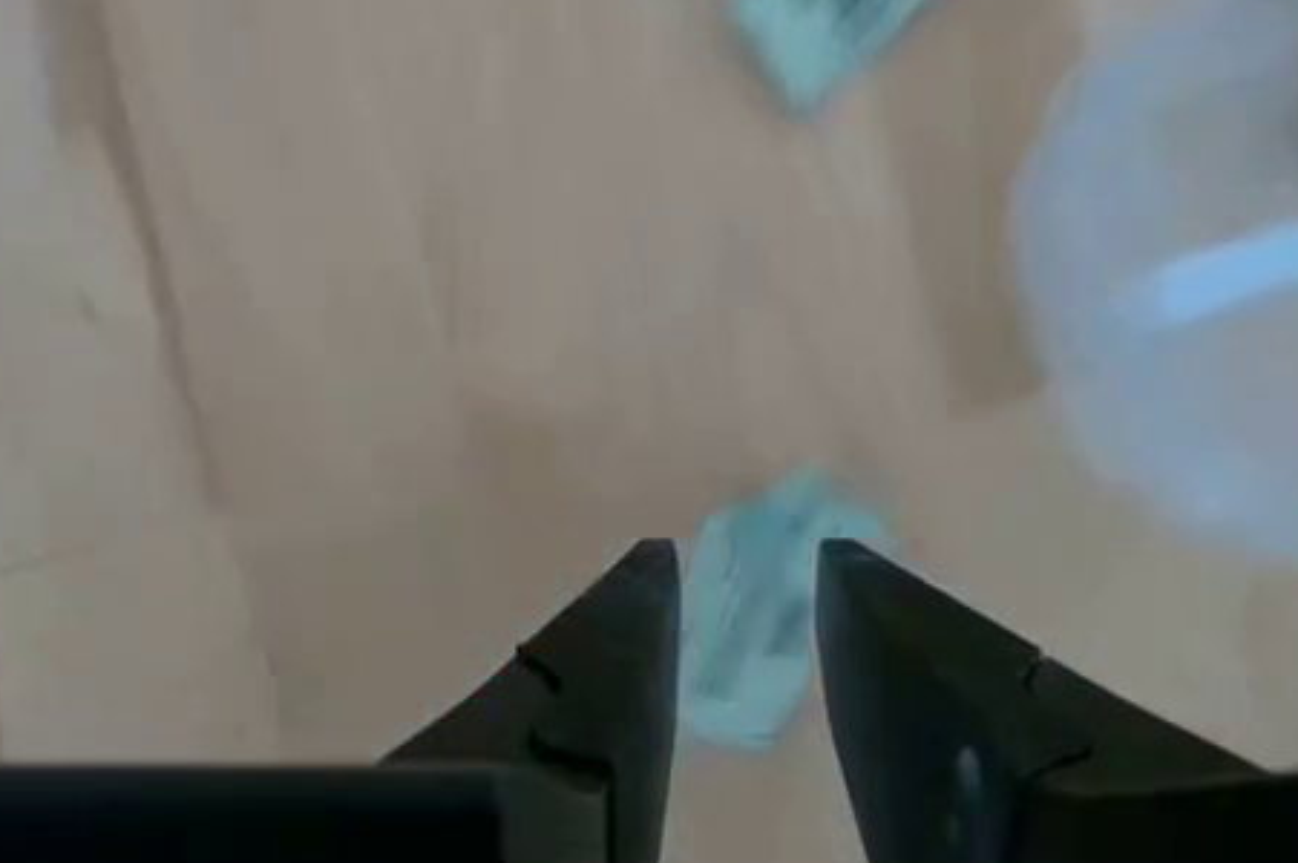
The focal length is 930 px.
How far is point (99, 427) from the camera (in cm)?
16.1
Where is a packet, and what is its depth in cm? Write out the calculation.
Pixel: (767, 625)
Opposite edges: (686, 728), (828, 478)
Apparent span = sqrt((828 - 686)^2 + (728 - 478)^2) = 288 px
True span: about 5.3 cm
Depth = focal length * true span / apparent span = 930 * 5.3 / 288 = 17.1 cm
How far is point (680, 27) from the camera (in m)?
0.176
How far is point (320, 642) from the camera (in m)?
0.164
